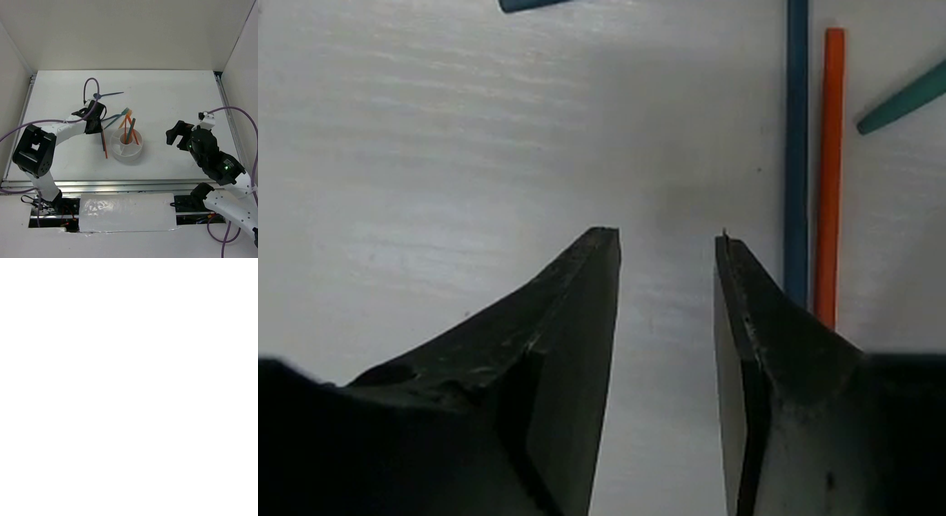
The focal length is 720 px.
For the fingertips to be even with the orange chopstick at (831, 172), the arm must advance 2.5 cm.
For the fingertips to be even with the dark teal chopstick at (797, 73), the arm must advance 3.9 cm.
I need to move sideways to line up with the dark teal chopstick at (797, 73), and the move is 3.1 cm to the right.
The side offset from the fingertips to the orange chopstick at (831, 172) works out to 3.9 cm to the right.
